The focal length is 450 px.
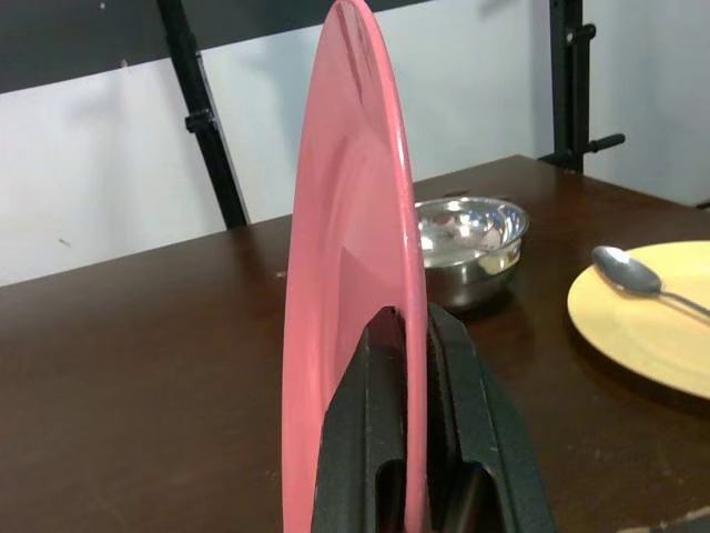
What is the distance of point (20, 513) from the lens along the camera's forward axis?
0.289 m

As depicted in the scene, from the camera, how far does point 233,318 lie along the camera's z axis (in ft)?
1.551

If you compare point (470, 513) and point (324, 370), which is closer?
point (470, 513)

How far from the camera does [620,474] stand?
9.16 inches

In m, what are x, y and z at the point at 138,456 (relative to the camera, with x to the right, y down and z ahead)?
(-0.153, 0.140, 0.314)

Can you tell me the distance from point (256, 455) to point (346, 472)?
257 millimetres

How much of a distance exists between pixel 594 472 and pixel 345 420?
8.92 inches

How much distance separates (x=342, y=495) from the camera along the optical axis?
2.43 inches

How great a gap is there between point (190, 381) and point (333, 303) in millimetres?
245

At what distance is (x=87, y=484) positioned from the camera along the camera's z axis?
0.300 metres

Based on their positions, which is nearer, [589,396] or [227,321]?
[589,396]

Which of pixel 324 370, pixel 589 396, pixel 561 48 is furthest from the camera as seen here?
pixel 561 48

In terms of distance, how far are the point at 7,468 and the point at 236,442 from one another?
0.180 m

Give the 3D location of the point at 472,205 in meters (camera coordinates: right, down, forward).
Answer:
(0.114, -0.051, 0.447)

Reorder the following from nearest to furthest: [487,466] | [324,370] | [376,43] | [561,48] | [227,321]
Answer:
[487,466], [376,43], [324,370], [227,321], [561,48]

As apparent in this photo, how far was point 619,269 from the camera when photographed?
1.203ft

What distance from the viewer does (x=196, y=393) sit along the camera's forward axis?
365 millimetres

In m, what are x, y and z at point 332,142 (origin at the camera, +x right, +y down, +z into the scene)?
(-0.010, -0.046, 0.180)

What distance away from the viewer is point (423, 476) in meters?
0.068

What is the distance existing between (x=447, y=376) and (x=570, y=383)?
0.261 meters

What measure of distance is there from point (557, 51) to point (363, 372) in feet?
3.824

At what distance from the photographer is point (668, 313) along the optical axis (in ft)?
1.083

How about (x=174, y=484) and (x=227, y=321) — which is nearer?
(x=174, y=484)
